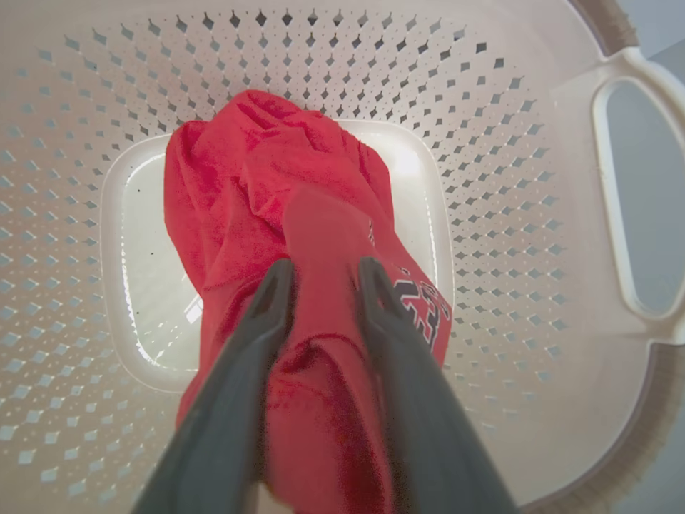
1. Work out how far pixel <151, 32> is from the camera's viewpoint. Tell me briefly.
About 162 millimeters.
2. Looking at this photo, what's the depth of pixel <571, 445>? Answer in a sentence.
The camera is 146 millimeters from pixel <571, 445>.
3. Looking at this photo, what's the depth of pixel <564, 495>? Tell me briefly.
Estimated at 131 millimeters.
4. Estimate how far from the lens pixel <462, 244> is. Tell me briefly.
Somewhere near 263 millimeters.
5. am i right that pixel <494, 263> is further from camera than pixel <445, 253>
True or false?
false
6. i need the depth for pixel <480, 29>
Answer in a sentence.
It's about 170 millimeters away.
